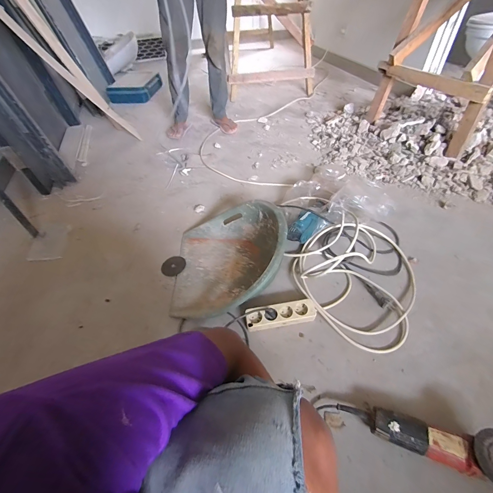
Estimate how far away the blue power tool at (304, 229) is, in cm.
99.7
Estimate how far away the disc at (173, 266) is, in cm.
97.3
